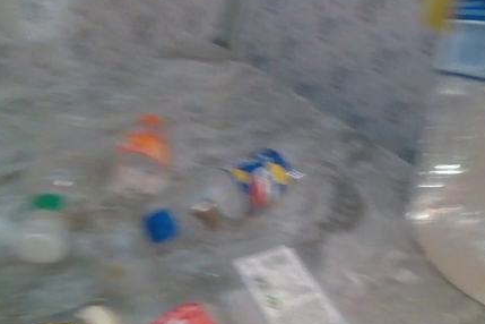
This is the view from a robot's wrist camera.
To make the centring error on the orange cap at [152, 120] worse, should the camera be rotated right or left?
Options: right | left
right
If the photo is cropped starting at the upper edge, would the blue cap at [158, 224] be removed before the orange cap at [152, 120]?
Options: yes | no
no
